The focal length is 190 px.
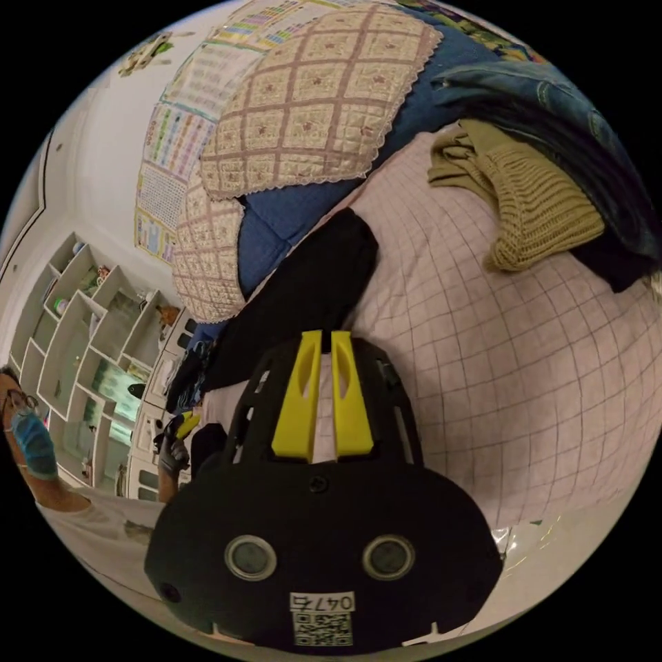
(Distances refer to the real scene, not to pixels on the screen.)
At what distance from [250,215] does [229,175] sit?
20.4 cm

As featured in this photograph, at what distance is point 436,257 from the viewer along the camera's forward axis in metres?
0.182

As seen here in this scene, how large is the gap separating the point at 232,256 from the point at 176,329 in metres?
1.442

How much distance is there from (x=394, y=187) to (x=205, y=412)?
3.575 feet

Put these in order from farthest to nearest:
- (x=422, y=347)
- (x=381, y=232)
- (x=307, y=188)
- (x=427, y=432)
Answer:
(x=307, y=188) → (x=381, y=232) → (x=422, y=347) → (x=427, y=432)

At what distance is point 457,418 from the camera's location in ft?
0.361

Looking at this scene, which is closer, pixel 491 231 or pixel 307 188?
pixel 491 231

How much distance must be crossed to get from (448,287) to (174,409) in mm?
1359

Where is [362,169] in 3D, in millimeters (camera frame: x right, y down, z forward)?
(89, -479, 437)

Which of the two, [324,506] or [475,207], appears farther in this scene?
[475,207]

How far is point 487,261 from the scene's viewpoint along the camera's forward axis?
133 mm

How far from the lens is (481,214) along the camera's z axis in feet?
0.494

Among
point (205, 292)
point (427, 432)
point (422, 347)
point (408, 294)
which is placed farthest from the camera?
point (205, 292)

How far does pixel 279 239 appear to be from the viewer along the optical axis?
0.765 metres

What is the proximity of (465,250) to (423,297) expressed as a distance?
0.067 meters

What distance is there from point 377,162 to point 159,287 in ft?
7.597

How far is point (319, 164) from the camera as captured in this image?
0.432m

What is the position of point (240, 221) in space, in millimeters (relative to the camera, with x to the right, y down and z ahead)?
(-396, -491, 705)

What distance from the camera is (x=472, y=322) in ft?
0.424

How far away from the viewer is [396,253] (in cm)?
23.6

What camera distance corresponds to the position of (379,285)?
23.3cm

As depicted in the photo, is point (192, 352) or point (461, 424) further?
point (192, 352)

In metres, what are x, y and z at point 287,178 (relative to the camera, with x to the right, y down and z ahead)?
(-0.140, -0.493, 0.485)
